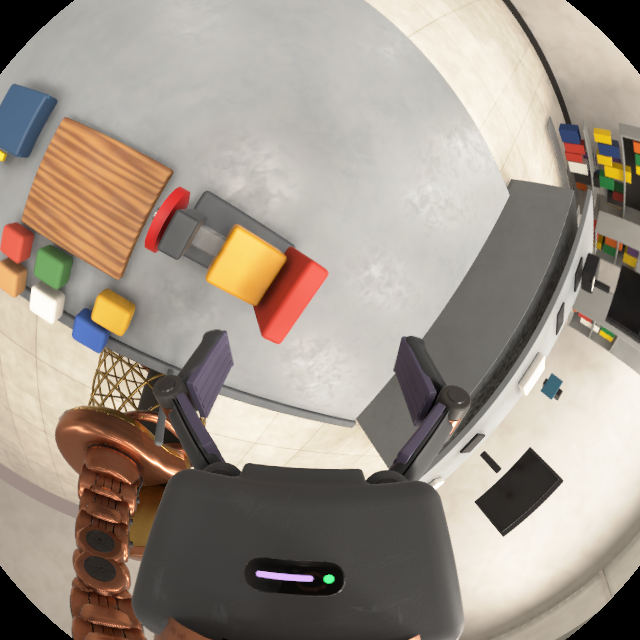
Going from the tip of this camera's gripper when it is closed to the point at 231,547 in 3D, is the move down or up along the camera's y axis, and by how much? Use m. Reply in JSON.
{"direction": "down", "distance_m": 0.028}

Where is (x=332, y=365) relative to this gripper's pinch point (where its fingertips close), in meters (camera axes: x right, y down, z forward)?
(0.036, 0.101, 0.489)

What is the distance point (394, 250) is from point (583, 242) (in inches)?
82.12

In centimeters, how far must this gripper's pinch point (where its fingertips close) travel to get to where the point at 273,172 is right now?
37.8

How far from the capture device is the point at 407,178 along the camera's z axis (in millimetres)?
464

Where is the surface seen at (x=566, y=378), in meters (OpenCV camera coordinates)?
(3.625, 0.860, 2.178)

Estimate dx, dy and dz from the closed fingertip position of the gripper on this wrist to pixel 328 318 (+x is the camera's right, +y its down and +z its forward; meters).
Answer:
(0.023, -0.021, 0.420)

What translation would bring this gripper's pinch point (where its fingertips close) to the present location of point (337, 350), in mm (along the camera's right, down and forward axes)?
(48, 59, 472)

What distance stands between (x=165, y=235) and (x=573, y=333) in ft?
15.033

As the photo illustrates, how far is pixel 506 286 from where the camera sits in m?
1.490

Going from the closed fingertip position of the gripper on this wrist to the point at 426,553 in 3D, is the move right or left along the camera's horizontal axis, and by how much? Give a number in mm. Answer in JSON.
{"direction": "right", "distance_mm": 26}

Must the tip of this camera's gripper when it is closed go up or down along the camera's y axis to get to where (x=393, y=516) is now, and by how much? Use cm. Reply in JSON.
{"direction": "down", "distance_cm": 2.5}

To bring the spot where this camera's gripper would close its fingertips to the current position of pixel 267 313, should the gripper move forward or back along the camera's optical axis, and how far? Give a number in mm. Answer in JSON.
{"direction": "forward", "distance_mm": 161}

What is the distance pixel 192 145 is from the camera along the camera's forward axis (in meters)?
0.300

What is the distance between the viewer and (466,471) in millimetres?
2825

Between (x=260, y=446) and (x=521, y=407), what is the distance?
143.93 inches

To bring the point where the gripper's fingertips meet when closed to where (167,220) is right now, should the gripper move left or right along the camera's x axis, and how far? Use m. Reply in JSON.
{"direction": "left", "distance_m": 0.166}

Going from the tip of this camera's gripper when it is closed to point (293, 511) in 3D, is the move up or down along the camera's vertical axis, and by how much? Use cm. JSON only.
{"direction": "down", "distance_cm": 2.3}

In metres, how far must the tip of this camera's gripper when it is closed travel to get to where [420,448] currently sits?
0.081

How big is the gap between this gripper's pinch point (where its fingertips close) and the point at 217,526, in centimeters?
10.5
